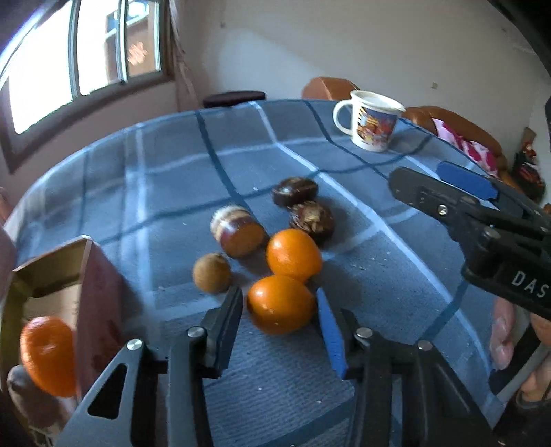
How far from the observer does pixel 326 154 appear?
301 millimetres

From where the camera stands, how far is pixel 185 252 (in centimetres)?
16.2

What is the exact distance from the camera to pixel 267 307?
0.107 m

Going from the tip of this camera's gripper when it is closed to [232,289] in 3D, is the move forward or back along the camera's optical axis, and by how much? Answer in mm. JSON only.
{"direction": "back", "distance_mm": 18}

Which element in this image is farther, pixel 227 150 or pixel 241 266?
pixel 227 150

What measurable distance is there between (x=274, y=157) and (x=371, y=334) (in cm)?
26.0

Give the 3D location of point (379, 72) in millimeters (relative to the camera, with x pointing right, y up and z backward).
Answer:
(1165, 1878, -1646)

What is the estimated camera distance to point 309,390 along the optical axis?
0.097 metres

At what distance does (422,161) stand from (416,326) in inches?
12.16

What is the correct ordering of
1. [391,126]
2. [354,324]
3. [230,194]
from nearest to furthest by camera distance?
[354,324]
[230,194]
[391,126]

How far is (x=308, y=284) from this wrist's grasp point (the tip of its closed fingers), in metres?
0.028

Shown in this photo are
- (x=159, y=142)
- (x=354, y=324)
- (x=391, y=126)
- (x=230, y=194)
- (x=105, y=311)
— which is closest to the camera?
(x=354, y=324)

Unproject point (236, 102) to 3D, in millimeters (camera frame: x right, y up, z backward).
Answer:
(-372, 1238, -1634)

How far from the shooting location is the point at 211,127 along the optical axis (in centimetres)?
29.0

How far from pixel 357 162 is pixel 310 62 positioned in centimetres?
227.7

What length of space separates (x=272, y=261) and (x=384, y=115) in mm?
308

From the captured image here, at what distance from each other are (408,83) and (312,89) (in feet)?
5.014

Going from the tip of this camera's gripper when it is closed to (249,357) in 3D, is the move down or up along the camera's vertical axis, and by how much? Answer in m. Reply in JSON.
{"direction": "down", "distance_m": 0.037}

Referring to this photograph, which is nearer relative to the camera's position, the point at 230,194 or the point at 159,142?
the point at 230,194

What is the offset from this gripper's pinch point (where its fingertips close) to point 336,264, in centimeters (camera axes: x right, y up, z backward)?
(4.7, 1.3, -3.1)

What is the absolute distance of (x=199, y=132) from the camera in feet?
0.924

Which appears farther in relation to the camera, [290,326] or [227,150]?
[227,150]

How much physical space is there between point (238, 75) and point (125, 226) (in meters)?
2.457

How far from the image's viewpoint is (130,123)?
1.168 m

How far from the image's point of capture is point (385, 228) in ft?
0.591

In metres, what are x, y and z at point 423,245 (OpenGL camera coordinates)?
(0.146, -0.008, -0.176)

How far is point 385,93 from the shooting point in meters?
1.830
